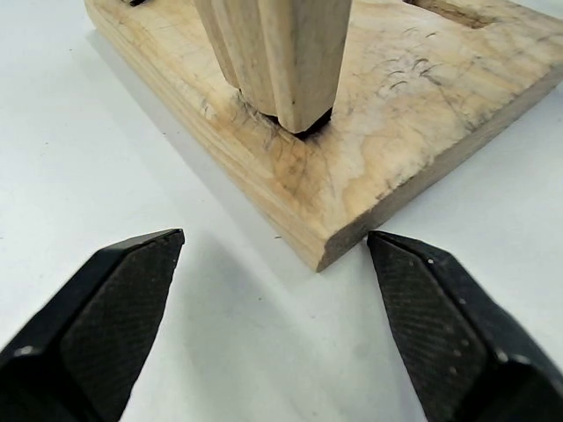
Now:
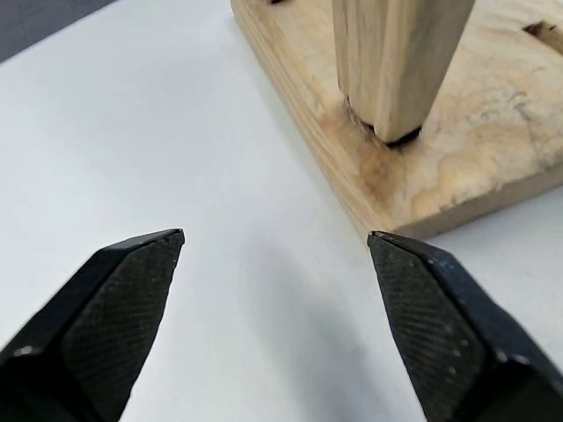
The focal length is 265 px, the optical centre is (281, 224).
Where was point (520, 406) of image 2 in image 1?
on the gripper
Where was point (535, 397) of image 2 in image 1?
on the gripper
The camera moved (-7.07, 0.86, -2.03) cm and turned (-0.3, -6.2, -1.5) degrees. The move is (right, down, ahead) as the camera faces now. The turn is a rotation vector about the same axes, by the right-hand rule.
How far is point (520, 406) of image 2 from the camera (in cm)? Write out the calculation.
In image 1: it moves with the camera, so can't triangulate
Depth: about 11.2 cm
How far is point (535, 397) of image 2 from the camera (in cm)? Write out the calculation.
In image 1: it moves with the camera, so can't triangulate
Depth: about 10.7 cm
